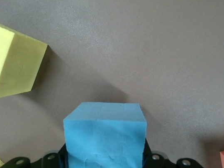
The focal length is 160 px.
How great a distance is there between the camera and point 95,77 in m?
0.195

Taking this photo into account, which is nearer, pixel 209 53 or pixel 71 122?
pixel 71 122

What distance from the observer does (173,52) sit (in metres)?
0.186

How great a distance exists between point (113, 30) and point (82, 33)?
3.6 cm

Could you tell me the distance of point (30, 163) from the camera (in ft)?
0.379

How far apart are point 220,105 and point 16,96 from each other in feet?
0.822

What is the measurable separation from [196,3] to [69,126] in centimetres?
18.7

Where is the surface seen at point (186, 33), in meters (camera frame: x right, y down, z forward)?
(0.086, -0.059, 0.183)

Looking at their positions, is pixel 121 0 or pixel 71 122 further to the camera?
pixel 121 0

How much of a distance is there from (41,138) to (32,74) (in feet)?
0.272

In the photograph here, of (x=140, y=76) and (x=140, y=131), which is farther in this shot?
(x=140, y=76)

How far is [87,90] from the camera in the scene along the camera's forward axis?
0.647 ft

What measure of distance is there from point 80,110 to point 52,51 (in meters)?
0.094

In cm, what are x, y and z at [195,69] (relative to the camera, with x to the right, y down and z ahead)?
(9.9, -1.7, 18.6)

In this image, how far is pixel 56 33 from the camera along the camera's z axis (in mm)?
194

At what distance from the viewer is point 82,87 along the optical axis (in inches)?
7.77

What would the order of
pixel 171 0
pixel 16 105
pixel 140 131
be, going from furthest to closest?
pixel 16 105 → pixel 171 0 → pixel 140 131

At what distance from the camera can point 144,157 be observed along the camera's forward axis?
119 mm

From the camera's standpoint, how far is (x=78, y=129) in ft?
0.384

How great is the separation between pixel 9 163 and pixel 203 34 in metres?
0.219

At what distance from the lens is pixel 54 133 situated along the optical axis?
205 millimetres

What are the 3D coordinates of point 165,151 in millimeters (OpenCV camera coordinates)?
(67, 85, 197)

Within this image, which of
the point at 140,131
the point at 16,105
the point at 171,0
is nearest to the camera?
the point at 140,131
